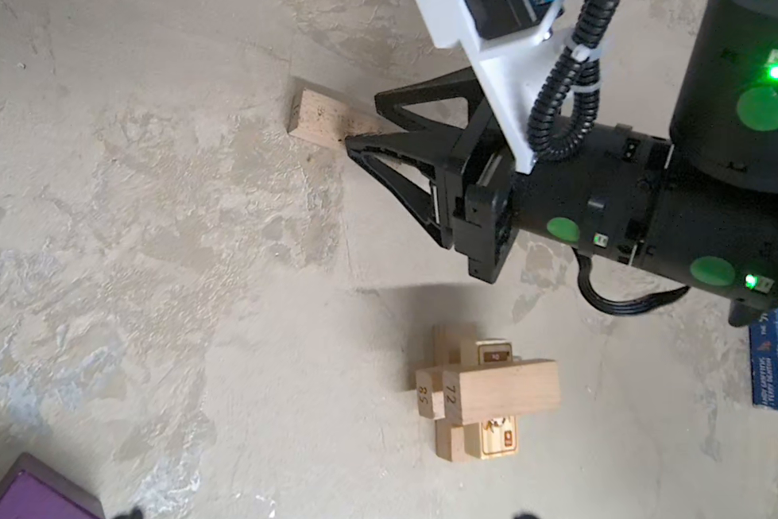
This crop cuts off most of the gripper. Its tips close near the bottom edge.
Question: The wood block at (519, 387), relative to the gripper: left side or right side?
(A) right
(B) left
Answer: A

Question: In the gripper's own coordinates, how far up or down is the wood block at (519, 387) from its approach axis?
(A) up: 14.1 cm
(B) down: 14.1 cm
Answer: B

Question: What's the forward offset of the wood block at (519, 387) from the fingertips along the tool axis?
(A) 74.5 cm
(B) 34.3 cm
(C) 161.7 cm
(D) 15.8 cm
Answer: D

